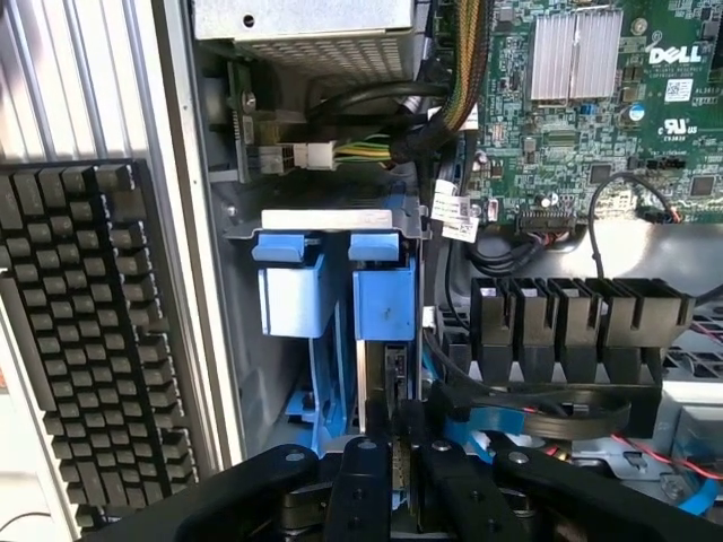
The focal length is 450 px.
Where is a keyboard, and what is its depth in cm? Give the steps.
Position in the image: (103, 340)
Opposite edges: (22, 353), (178, 322)
Size in pixels = sqrt((178 - 22)^2 + (353 - 322)^2) = 159 px
Physical size: about 12.6 cm
Distance from the camera = focal length * physical size / size in pixels = 450 * 12.6 / 159 = 35.7 cm
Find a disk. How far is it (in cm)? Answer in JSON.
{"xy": [384, 303], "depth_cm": 15.8}
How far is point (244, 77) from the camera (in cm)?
15.9
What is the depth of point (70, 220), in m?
0.30
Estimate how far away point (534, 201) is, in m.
0.27
